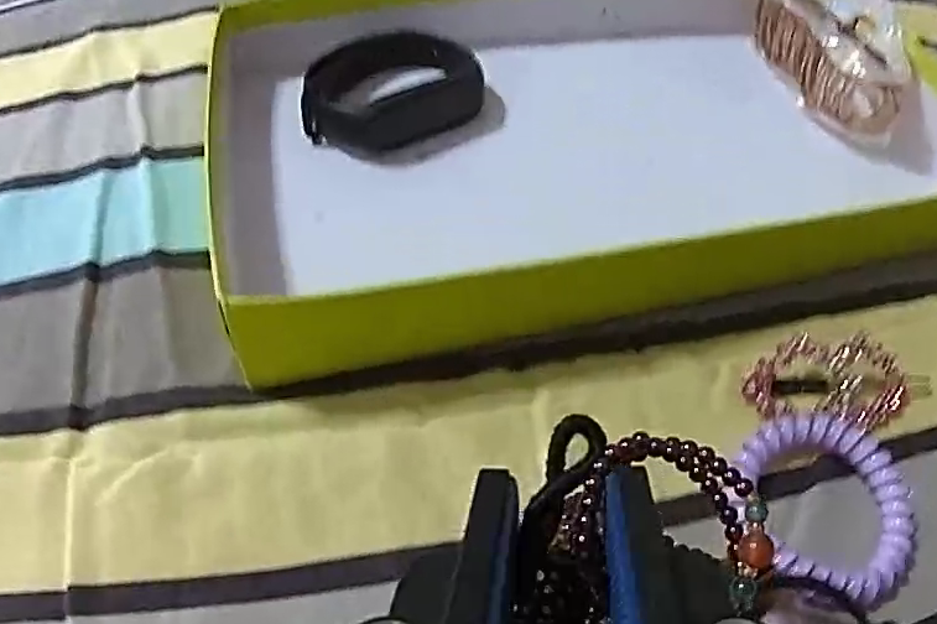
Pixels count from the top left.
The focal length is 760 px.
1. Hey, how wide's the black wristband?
6 cm
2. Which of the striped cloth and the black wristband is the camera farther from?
the black wristband
